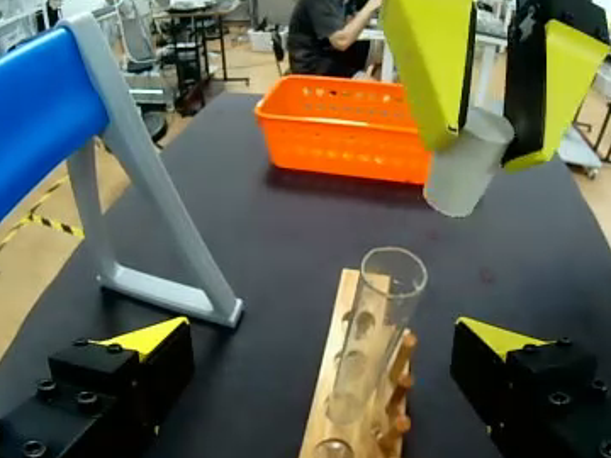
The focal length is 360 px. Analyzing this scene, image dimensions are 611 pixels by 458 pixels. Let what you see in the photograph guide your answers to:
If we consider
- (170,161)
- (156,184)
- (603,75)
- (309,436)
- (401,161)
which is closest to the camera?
(309,436)

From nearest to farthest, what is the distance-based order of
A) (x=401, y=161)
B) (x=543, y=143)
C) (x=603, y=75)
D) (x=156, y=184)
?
1. (x=543, y=143)
2. (x=156, y=184)
3. (x=401, y=161)
4. (x=603, y=75)

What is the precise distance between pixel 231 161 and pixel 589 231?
0.540 meters

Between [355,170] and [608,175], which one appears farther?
[608,175]

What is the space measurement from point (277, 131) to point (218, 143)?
150 millimetres

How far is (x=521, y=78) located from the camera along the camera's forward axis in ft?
0.245

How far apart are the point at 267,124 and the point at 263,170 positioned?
74mm

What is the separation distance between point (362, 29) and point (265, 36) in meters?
1.971

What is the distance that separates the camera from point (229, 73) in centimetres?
298.8

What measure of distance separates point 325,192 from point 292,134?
0.086 meters

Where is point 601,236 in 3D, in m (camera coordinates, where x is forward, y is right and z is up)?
(0.390, 0.423, -0.024)

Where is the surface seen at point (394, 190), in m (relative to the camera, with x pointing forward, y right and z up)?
(0.469, 0.119, 0.050)

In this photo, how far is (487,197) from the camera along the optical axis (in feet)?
1.497

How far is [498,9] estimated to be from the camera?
3.535m

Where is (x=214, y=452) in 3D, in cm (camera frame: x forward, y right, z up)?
(23.6, -7.1, -17.5)

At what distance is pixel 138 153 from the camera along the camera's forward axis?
20.8 cm

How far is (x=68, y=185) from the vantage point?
1796 mm

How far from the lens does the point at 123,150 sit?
205 millimetres

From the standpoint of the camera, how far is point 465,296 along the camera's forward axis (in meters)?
0.342

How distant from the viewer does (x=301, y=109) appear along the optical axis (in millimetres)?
566

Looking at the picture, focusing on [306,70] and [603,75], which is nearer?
[306,70]

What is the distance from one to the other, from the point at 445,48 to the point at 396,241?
1.136ft

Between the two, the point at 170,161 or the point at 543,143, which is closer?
the point at 543,143
